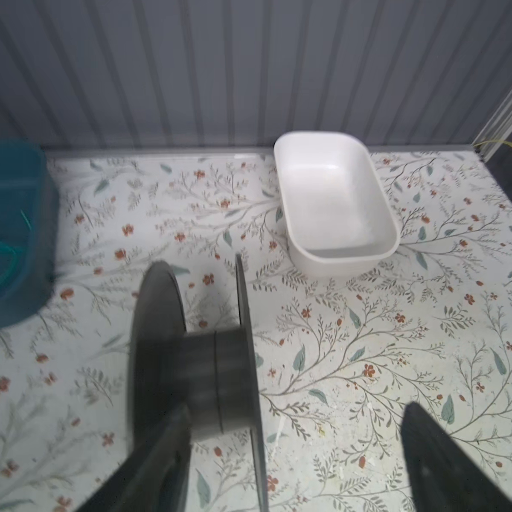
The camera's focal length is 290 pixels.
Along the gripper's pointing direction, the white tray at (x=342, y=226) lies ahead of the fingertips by 39.2cm.
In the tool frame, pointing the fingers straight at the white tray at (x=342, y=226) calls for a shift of 8.4cm right and 8.8cm down.
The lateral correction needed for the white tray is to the right.
